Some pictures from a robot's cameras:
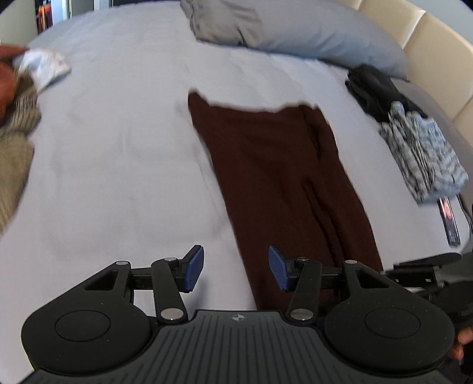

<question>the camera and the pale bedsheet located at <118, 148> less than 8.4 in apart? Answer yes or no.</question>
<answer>No</answer>
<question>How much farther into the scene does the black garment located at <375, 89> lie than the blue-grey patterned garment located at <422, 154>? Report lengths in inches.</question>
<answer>4.6</answer>
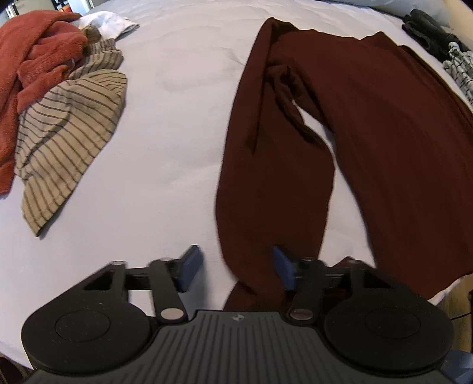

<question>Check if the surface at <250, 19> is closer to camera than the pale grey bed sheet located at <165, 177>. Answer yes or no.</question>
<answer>No</answer>
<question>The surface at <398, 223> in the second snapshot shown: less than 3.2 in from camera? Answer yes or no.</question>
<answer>No</answer>
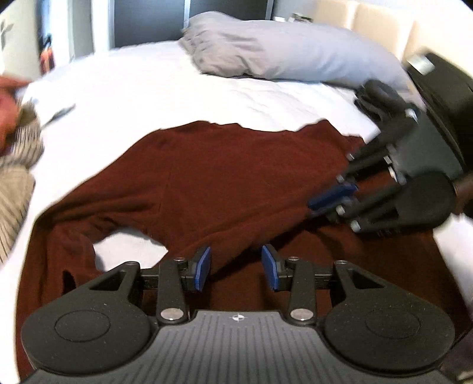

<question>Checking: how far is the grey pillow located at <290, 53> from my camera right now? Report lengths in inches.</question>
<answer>23.2</answer>
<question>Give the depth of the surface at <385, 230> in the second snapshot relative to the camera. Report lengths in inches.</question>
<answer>6.3</answer>
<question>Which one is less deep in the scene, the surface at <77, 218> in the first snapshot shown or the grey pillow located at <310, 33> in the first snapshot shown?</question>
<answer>surface at <77, 218> in the first snapshot shown</answer>
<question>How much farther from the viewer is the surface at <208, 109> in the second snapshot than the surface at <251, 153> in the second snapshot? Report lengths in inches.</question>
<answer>1.5</answer>
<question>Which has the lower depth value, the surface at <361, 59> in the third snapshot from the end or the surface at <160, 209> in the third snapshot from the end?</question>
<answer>surface at <160, 209> in the third snapshot from the end</answer>
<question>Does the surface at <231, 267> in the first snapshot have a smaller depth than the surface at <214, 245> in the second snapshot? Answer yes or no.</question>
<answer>No</answer>
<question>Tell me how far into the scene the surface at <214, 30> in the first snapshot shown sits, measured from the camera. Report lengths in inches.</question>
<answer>20.2</answer>
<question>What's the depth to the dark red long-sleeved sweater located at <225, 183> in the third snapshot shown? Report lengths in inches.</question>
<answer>10.1</answer>
